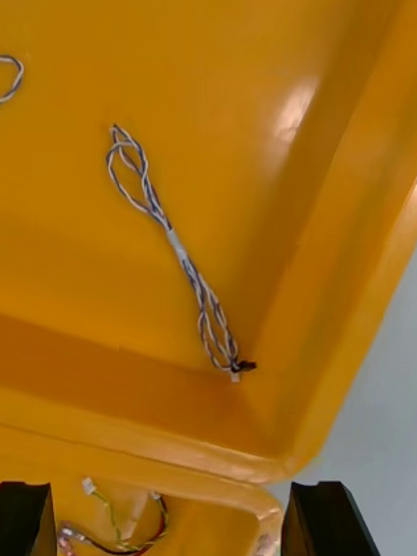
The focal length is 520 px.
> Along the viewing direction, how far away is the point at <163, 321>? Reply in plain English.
Roughly 285 mm from the viewpoint.
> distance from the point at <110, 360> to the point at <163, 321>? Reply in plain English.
Approximately 36 mm.
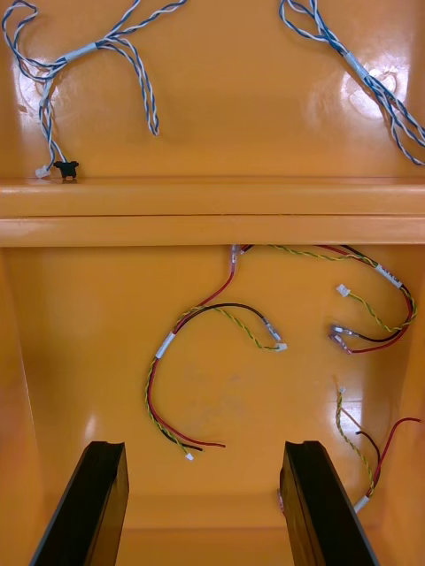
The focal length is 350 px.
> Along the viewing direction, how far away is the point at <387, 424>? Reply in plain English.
Roughly 288 mm from the viewpoint.
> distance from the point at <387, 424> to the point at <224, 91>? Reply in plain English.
Approximately 285 mm.
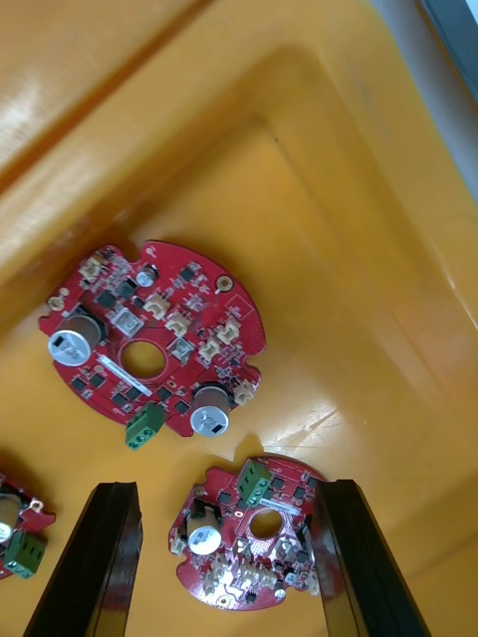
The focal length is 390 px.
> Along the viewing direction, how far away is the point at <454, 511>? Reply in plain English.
Roughly 223 mm from the viewpoint.
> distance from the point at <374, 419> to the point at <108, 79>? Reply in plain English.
Approximately 192 mm.
